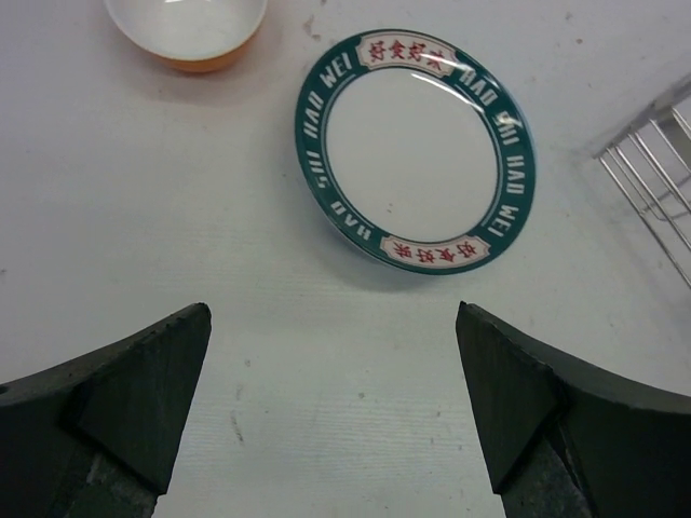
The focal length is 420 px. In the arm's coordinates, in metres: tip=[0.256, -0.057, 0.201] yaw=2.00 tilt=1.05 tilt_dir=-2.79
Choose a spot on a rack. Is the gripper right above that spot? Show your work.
Rack: at (659, 173)
Where the gripper would land: (308, 341)
Gap right in the picture ≈ 0.333 m
Gap up in the picture ≈ 0.159 m
Picture right, in the arm's axes = (cos(yaw), sin(yaw)) = (cos(2.00), sin(2.00)) = (-0.416, 0.909)
Picture up, in the arm's axes = (-sin(yaw), cos(yaw)) = (-0.909, -0.416)
Move = gap right × picture right + gap up × picture up = 0.333 × (-0.416, 0.909) + 0.159 × (-0.909, -0.416) = (-0.283, 0.237) m
Goal = tip + move = (0.256, -0.057) + (-0.283, 0.237) = (-0.027, 0.180) m
Length of the move = √((-0.283)² + 0.237²) = 0.369 m
Lined up (within 0.02 m)? 0.369 ≥ 0.02, so no
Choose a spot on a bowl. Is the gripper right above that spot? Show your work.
Bowl: at (186, 32)
Where the gripper would land: (308, 341)
Gap right in the picture ≈ -0.106 m
Gap up in the picture ≈ 0.251 m
Picture right, in the arm's axes = (cos(yaw), sin(yaw)) = (cos(2.00), sin(2.00)) = (-0.416, 0.909)
Picture up, in the arm's axes = (-sin(yaw), cos(yaw)) = (-0.909, -0.416)
Move = gap right × picture right + gap up × picture up = -0.106 × (-0.416, 0.909) + 0.251 × (-0.909, -0.416) = (-0.184, -0.201) m
Goal = tip + move = (0.256, -0.057) + (-0.184, -0.201) = (0.072, -0.258) m
Length of the move = √((-0.184)² + (-0.201)²) = 0.273 m
Lined up (within 0.02 m)? 0.273 ≥ 0.02, so no
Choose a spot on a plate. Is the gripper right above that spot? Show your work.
Plate: at (416, 151)
Where the gripper would land: (308, 341)
Gap right in the picture ≈ 0.085 m
Gap up in the picture ≈ 0.156 m
Picture right, in the arm's axes = (cos(yaw), sin(yaw)) = (cos(2.00), sin(2.00)) = (-0.416, 0.909)
Picture up, in the arm's axes = (-sin(yaw), cos(yaw)) = (-0.909, -0.416)
Move = gap right × picture right + gap up × picture up = 0.085 × (-0.416, 0.909) + 0.156 × (-0.909, -0.416) = (-0.177, 0.012) m
Goal = tip + move = (0.256, -0.057) + (-0.177, 0.012) = (0.079, -0.045) m
Length of the move = √((-0.177)² + 0.012²) = 0.177 m
Lined up (within 0.02 m)? 0.177 ≥ 0.02, so no
